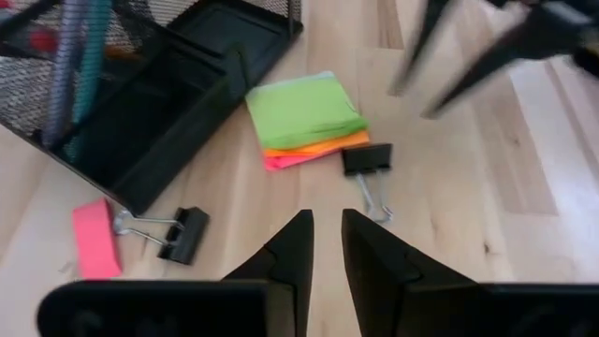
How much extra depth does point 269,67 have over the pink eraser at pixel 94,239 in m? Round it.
0.07 m
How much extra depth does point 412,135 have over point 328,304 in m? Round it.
0.06 m
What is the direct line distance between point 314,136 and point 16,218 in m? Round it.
0.20 m
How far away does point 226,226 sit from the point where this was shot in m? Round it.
0.19 m
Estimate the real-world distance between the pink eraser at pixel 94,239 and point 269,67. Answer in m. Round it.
0.18 m
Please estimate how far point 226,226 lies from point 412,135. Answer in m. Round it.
0.15 m
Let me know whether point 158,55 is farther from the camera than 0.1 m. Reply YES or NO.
YES
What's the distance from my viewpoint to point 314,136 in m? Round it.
0.22 m
